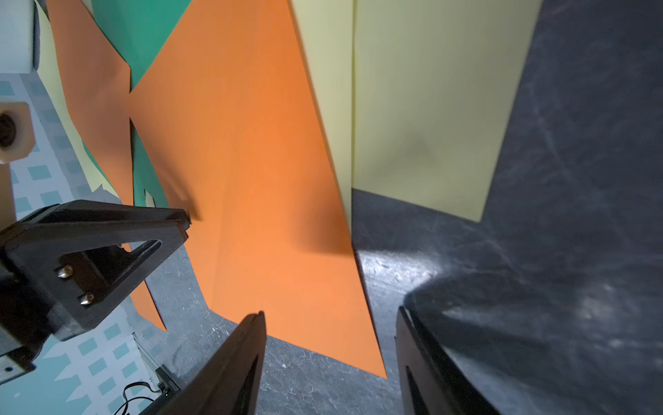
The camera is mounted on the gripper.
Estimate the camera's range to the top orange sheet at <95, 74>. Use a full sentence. The z-distance from the camera to the top orange sheet at <95, 74> is 22.7cm.
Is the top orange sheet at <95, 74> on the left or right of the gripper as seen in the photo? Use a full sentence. With respect to the fingers, the top orange sheet at <95, 74> is located on the left.
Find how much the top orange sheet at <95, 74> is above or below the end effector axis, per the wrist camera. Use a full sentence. From the hand camera's perspective, the top orange sheet at <95, 74> is offset from the gripper centerline by 9.0cm up.
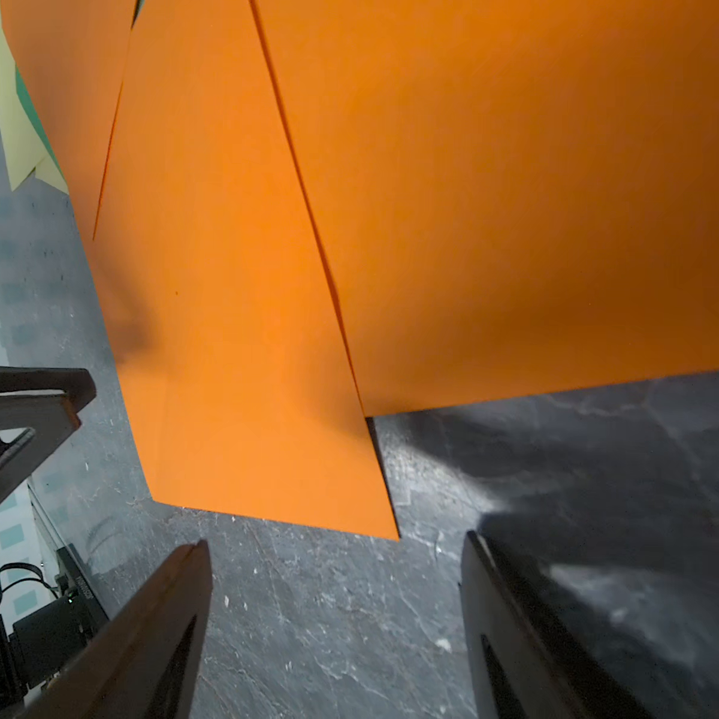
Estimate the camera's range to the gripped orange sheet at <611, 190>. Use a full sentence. The z-distance from the camera to the gripped orange sheet at <611, 190> is 6.7cm.
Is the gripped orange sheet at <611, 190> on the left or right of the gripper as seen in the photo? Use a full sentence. With respect to the fingers, the gripped orange sheet at <611, 190> is located on the right.
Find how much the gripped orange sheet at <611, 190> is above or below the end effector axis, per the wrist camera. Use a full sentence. From the hand camera's perspective, the gripped orange sheet at <611, 190> is offset from the gripper centerline by 8.0cm up.
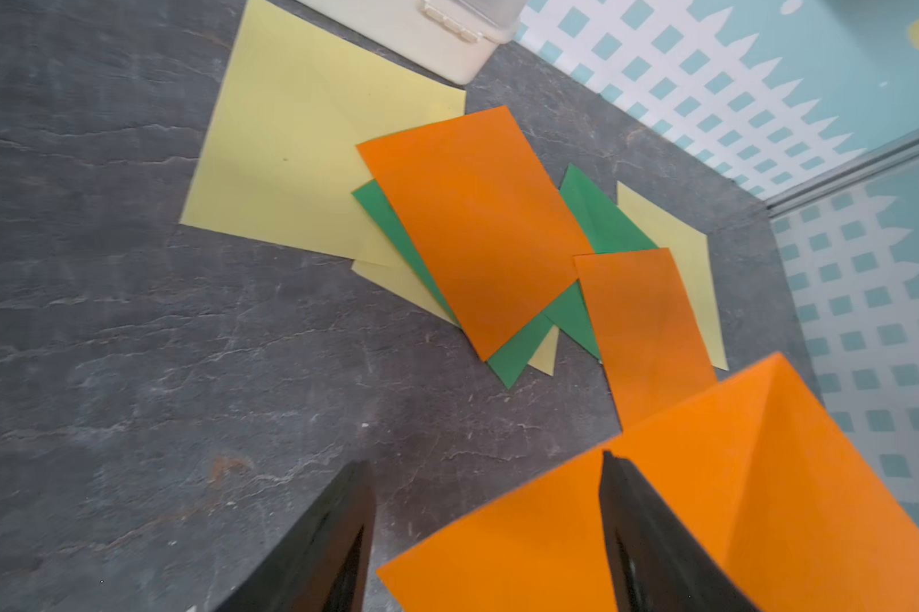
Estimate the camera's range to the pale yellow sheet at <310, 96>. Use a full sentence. The z-distance from the camera to the pale yellow sheet at <310, 96> is 29.8cm.
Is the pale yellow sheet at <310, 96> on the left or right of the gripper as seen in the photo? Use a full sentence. With respect to the fingers, the pale yellow sheet at <310, 96> is located on the left.
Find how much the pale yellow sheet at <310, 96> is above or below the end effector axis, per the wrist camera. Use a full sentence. From the hand camera's perspective, the pale yellow sheet at <310, 96> is offset from the gripper centerline by 6.7cm up.
